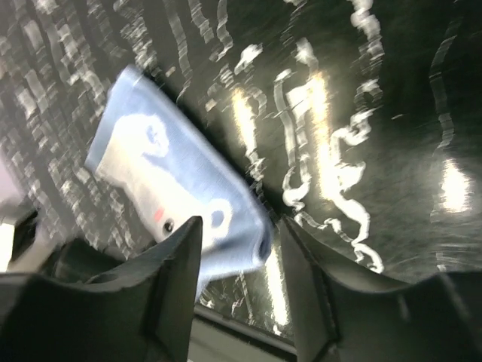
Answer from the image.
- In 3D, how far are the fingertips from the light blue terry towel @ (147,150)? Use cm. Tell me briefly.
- 18.7 cm.
